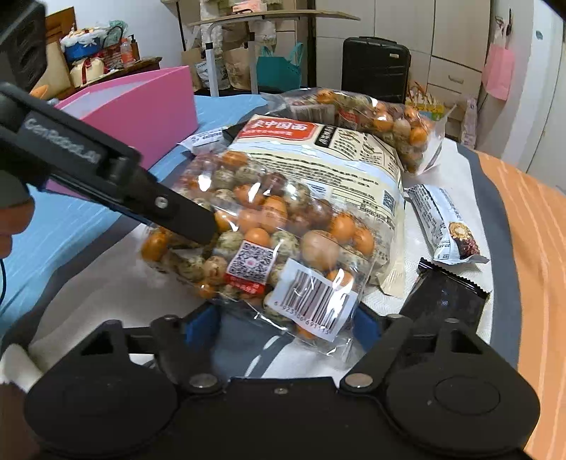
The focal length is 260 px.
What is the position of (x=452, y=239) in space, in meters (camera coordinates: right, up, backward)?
(0.119, 0.003, -0.155)

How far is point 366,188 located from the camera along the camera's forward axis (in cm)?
17.5

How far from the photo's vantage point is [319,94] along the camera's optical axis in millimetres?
213

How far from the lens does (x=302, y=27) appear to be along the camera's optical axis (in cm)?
126.9

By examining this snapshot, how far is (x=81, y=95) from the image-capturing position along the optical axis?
1.167 ft

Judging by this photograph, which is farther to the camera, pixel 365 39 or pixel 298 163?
pixel 365 39

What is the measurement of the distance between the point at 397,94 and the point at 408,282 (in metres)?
1.405

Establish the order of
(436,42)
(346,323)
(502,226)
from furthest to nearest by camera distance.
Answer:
(436,42) > (502,226) > (346,323)

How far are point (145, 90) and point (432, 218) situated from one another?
1.089 feet

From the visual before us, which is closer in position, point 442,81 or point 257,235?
point 257,235

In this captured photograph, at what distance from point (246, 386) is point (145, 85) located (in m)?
0.330

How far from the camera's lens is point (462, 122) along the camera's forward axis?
3.945ft

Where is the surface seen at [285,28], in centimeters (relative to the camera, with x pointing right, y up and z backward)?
(3.3, 142.8, -131.0)

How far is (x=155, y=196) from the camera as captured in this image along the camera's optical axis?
0.101 meters

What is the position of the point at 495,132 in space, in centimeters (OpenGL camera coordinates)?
(104.0, 54.0, -87.3)

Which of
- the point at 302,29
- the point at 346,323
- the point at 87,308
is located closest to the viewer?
the point at 346,323

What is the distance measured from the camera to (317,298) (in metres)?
0.130

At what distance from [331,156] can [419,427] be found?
0.186m

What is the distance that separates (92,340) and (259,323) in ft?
0.288

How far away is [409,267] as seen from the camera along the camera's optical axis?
0.556ft

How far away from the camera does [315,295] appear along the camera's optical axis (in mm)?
130

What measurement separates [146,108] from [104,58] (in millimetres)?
1326
